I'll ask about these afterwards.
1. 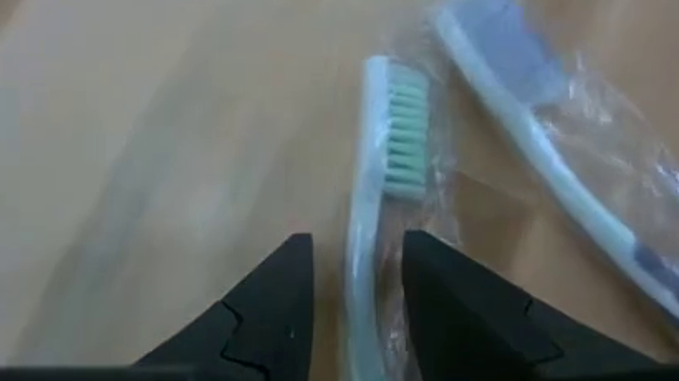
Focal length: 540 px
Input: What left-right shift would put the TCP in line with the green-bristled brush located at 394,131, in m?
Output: 0.007 right
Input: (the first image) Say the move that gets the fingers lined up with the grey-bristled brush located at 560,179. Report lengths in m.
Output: 0.042 right, then 0.011 up
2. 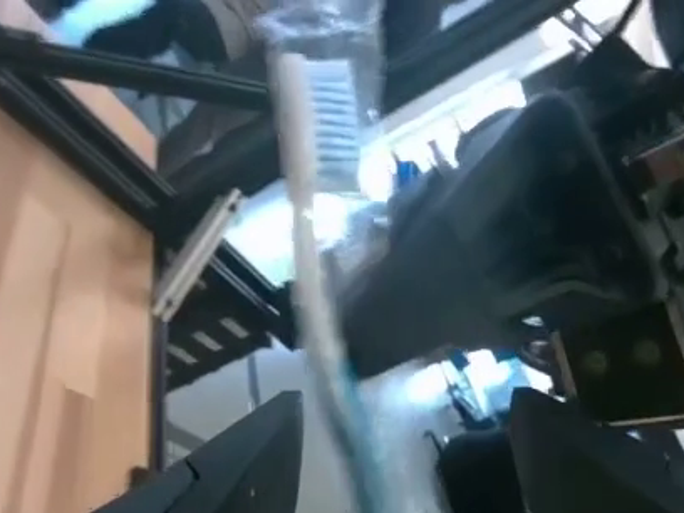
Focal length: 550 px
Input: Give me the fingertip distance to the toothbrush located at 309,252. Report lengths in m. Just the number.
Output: 0.039
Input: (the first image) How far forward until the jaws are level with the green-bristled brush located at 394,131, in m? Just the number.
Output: 0.013
